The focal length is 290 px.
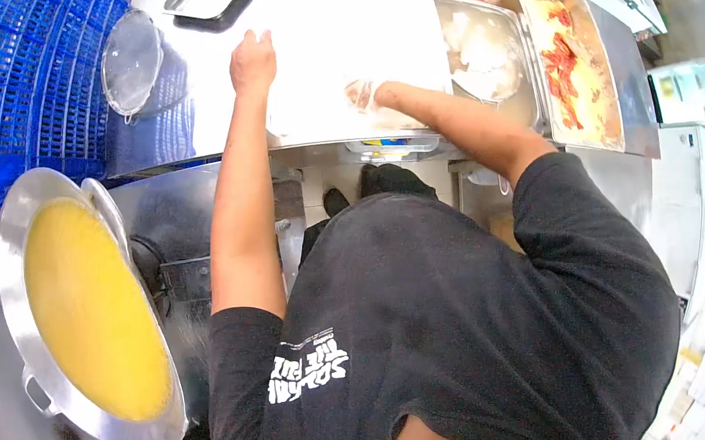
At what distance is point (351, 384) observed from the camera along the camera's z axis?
0.18 metres

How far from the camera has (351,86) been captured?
450 millimetres

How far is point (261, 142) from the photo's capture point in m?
0.34

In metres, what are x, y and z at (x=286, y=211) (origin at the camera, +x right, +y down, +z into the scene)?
(-0.310, -0.040, 1.317)

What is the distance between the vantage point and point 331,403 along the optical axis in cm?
17.5

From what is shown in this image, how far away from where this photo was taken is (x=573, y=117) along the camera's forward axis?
54.9cm

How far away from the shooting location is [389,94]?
392 mm

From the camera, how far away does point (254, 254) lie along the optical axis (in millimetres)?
285

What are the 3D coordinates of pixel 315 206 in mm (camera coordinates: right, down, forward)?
(-179, -63, 1355)

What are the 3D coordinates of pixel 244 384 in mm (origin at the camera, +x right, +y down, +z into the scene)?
(-89, 133, 192)

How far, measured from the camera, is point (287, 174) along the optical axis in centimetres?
138.4

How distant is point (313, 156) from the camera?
1456 mm

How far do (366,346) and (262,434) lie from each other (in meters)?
0.11

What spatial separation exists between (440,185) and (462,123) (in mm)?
1229
